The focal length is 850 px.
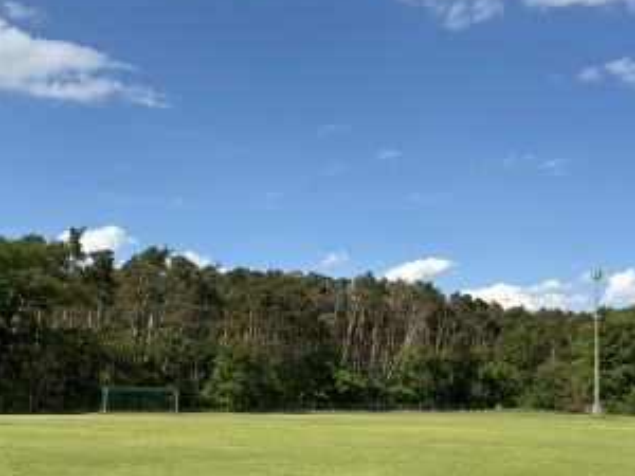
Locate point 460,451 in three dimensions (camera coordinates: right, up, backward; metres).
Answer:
(4.52, -6.78, -26.41)

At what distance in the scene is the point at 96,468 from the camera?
61.4 ft

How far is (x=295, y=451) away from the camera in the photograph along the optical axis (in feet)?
83.5

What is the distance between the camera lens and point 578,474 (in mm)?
19122

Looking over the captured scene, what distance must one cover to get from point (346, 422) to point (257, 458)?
117ft

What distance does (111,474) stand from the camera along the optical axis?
17.4 m

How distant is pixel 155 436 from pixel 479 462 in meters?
15.2

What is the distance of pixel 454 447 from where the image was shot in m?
28.6

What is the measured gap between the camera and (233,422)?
175 feet

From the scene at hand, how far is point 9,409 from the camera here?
259 ft

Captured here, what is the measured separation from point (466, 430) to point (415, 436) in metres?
9.80

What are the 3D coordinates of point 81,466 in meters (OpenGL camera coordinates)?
(-5.40, -5.24, -19.15)

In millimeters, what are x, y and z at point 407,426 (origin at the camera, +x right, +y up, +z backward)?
(5430, -11391, -50475)

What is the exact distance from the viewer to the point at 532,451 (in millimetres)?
27288

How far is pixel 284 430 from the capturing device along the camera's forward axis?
136ft
